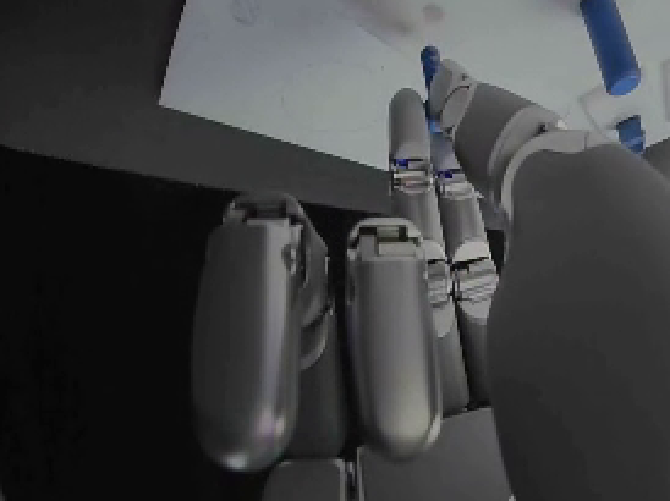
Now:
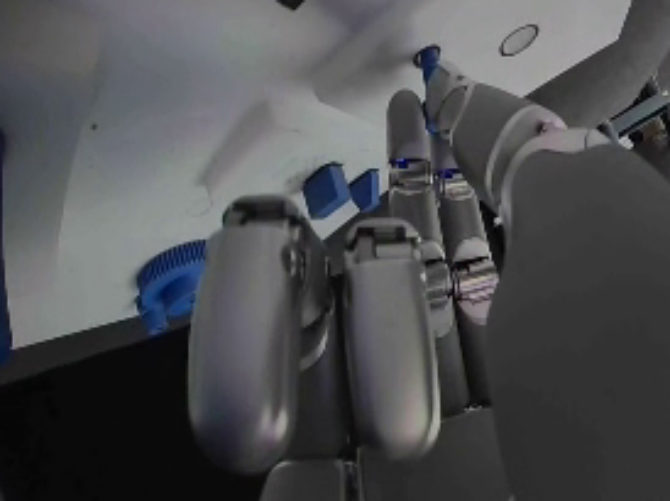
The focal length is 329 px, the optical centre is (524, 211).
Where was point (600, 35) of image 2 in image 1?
out of view
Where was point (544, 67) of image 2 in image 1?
out of view
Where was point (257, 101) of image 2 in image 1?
[643, 69]
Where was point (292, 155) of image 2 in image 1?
[630, 106]
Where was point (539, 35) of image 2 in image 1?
out of view
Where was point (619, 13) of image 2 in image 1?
out of view
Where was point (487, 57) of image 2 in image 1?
out of view
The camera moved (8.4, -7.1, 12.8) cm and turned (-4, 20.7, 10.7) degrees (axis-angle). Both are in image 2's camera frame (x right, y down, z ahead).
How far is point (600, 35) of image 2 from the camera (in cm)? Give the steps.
Match in image 1: out of view, so can't triangulate
Depth: about 22.9 cm
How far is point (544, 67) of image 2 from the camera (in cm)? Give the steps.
Match in image 1: out of view, so can't triangulate
Depth: about 22.6 cm
